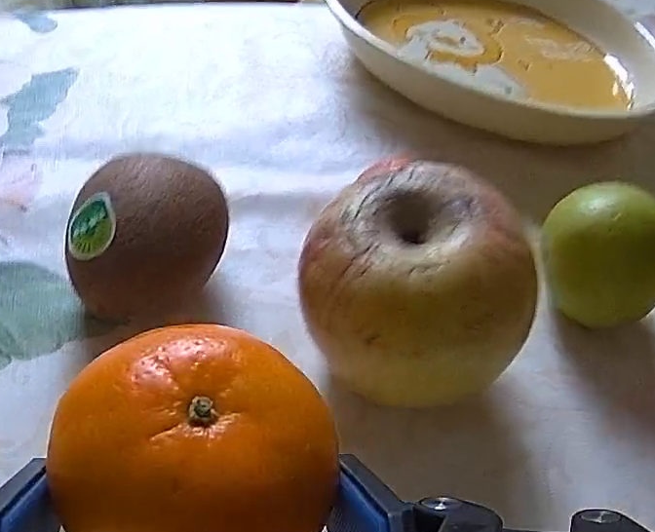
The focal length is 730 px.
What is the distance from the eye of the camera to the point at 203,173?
0.23 m

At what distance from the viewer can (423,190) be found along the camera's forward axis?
0.669 feet

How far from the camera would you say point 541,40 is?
0.41 m

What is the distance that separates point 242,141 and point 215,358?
0.20 m

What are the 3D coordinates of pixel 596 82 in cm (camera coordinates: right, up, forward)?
(15.2, 10.2, 37.9)

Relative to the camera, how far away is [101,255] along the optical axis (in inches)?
8.12

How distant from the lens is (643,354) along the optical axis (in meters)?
0.25

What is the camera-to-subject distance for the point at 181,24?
1.241 feet

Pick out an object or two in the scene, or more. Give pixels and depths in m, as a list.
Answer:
- brown kiwi [148,234]: 0.210 m
- large yellow-red apple [419,283]: 0.184 m

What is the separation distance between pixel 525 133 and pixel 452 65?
7.4 cm

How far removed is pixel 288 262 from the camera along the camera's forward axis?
0.26 metres

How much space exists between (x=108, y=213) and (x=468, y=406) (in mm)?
126

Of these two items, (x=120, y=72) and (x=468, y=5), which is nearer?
(x=120, y=72)

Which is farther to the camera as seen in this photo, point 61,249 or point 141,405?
point 61,249

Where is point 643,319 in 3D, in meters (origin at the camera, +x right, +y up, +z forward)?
(0.123, -0.019, 0.263)

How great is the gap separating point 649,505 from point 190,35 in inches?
12.18

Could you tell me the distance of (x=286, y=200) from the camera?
0.28 meters
